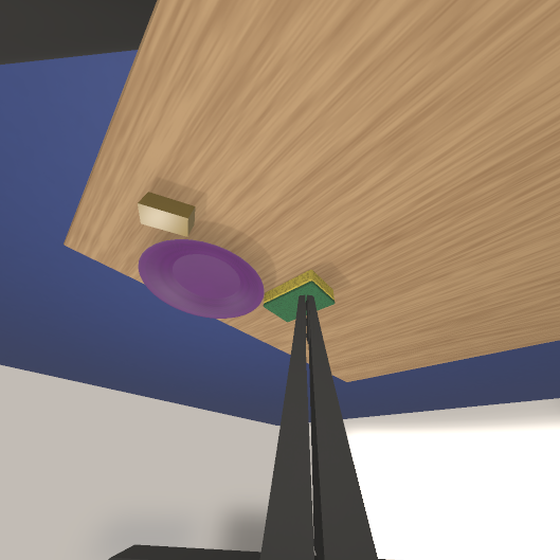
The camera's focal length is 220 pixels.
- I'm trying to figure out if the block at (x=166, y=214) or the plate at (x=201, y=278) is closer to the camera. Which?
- That's the block.
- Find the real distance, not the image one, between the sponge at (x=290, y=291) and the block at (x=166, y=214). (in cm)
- About 18.1 cm, straight-line.
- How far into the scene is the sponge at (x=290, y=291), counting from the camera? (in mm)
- Looks like 316 mm.
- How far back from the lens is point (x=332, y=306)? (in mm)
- It's 382 mm away.
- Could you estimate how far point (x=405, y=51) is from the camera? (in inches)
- 5.8 in.
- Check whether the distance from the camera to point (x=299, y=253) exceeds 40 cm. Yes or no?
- No
